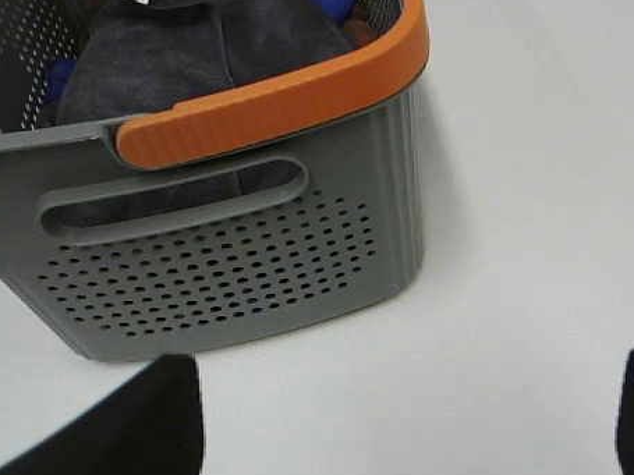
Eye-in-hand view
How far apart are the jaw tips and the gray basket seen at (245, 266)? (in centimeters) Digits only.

26.2

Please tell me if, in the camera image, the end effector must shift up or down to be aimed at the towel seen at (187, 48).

up

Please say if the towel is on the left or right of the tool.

left

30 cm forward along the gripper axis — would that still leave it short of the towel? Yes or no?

yes

